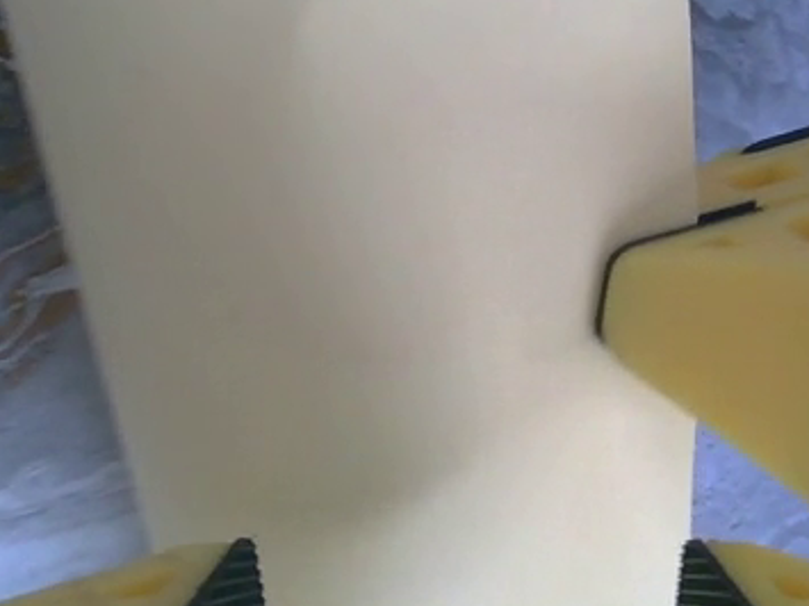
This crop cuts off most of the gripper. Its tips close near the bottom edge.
[INFO] side shift to align with the paper @ (356, 162): 14 millimetres to the left
[INFO] gripper approach offset of the paper @ (356, 162): 34 millimetres
